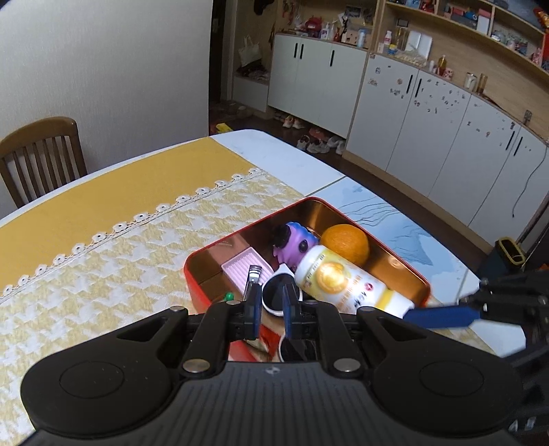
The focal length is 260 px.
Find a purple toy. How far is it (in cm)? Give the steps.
Location: (294, 240)
Endpoints: (277, 258), (304, 227)
Size in pixels = sqrt((304 - 277)^2 + (258 - 227)^2) = 41 px
Physical size: about 4.5 cm
Distance = focal length * physical size / size in pixels = 260 * 4.5 / 41 = 28.5 cm
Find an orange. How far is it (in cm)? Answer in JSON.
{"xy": [346, 240], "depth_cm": 24.8}
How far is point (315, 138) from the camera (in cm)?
235.1
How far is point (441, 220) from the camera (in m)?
1.695
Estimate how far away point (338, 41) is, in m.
1.842
